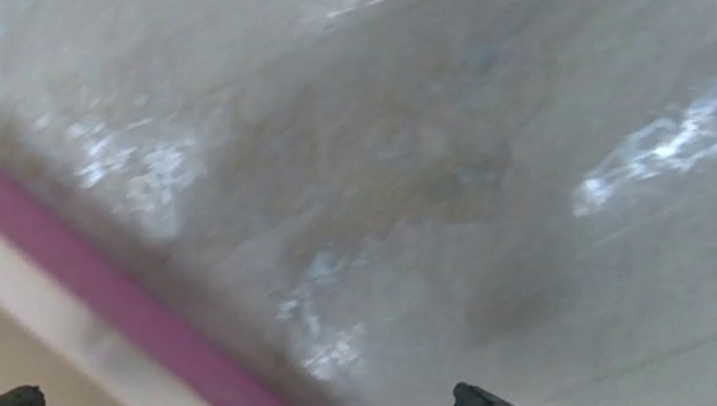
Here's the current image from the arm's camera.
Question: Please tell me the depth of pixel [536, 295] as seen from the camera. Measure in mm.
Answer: It's roughly 160 mm from the lens.

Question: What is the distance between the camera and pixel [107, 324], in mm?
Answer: 151 mm or so.

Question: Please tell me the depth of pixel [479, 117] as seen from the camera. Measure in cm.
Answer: 14.9 cm or so.

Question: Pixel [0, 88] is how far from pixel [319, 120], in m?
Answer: approx 0.073 m

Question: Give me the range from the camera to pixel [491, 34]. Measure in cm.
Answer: Its depth is about 14.4 cm.

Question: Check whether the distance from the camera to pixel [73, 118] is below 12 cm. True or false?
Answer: False

